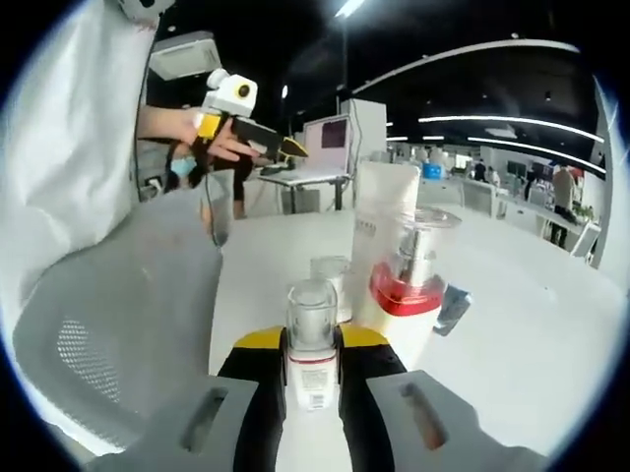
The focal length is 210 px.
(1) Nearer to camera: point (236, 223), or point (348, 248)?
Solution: point (348, 248)
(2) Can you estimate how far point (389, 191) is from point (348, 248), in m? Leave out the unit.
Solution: 0.351
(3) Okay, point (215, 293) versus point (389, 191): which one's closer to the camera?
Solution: point (389, 191)
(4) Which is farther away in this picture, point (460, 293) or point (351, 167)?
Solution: point (351, 167)
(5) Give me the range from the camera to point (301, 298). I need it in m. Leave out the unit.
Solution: 0.104
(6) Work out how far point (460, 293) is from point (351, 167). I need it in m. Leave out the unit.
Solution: 0.618
